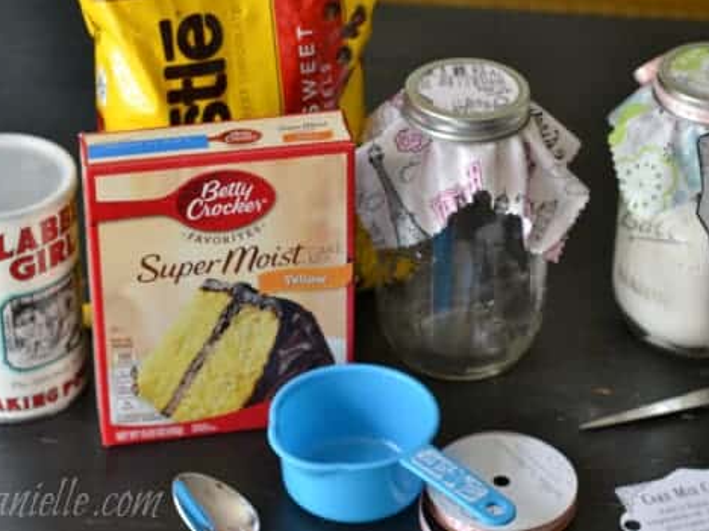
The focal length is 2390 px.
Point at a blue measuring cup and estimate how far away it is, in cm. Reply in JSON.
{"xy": [368, 448], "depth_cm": 135.0}
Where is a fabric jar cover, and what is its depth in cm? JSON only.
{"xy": [462, 171], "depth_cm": 132.4}
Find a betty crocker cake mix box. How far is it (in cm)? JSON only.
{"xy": [214, 270], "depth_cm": 132.0}
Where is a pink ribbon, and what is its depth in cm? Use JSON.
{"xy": [696, 111], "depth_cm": 135.6}
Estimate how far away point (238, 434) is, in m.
1.354
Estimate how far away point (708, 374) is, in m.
1.411
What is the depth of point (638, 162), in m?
1.367
